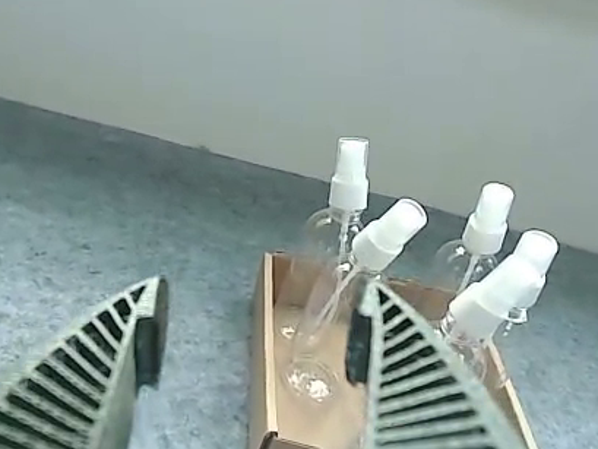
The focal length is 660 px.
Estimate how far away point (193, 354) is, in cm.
41.7
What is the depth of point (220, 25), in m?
0.583
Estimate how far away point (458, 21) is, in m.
0.558
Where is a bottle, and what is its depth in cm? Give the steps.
Position in the image: (464, 259)
Opposite edges: (443, 290), (513, 194)
Size in pixels = sqrt((513 - 443)**2 + (290 - 194)**2) = 119 px
Physical size ~ 7.6 cm
Depth = focal length * physical size / size in pixels = 660 * 7.6 / 119 = 42.2 cm
